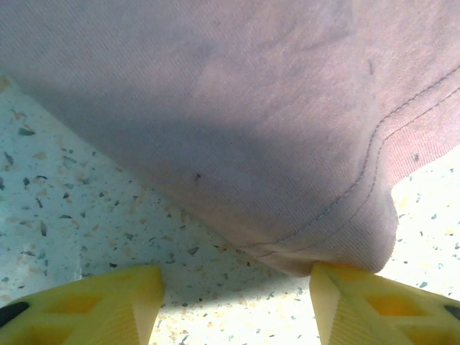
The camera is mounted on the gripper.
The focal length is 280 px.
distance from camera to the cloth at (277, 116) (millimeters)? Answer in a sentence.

The camera sees the cloth at a depth of 79 mm.

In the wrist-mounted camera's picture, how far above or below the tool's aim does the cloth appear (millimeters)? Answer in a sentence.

Aligning the fingers with the cloth, as seen in the wrist camera, takes a vertical move of 51 mm up.

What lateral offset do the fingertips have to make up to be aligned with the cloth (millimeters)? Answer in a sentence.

The left/right gap between the gripper fingers and the cloth measures 12 mm right.

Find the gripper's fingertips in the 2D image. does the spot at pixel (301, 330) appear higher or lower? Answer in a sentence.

In the 2D image, the spot at pixel (301, 330) appears lower than the gripper's fingertips.

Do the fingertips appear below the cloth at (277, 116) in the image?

Yes.

